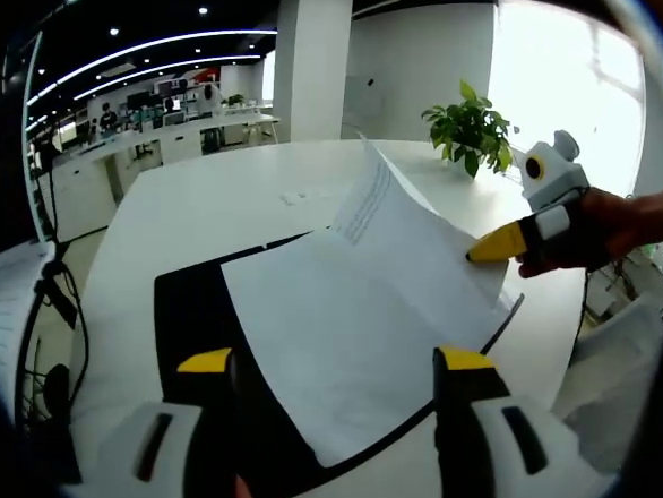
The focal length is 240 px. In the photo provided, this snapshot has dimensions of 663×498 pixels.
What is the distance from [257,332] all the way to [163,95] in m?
5.140

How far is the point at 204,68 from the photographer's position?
4.554 metres

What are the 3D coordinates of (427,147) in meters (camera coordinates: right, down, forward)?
(0.568, -0.601, 1.247)

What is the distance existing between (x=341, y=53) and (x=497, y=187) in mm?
2620

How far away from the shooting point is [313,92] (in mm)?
2381

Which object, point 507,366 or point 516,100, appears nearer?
point 507,366

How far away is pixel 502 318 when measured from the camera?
0.818ft

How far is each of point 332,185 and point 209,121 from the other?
2.427m

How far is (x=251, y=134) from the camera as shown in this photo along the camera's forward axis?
14.209 ft

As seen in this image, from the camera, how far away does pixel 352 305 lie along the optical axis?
0.909 feet

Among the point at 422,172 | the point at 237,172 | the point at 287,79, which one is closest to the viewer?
the point at 237,172

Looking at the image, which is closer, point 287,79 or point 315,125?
point 287,79

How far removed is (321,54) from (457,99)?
1.631 metres

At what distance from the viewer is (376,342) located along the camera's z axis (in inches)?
9.26

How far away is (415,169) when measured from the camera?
796 millimetres

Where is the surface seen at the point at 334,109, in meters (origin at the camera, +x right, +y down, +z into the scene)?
(0.030, -1.770, 2.658)

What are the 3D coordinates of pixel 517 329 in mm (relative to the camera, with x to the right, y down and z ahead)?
(260, 116, 245)

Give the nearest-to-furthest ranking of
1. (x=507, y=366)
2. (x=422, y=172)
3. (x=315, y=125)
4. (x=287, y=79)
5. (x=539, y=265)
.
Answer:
(x=539, y=265) → (x=507, y=366) → (x=422, y=172) → (x=287, y=79) → (x=315, y=125)

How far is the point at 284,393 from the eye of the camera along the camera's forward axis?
0.187 metres

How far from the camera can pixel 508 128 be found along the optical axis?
65.4 centimetres

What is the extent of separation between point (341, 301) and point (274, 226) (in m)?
0.203

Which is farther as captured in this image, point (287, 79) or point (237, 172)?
point (287, 79)
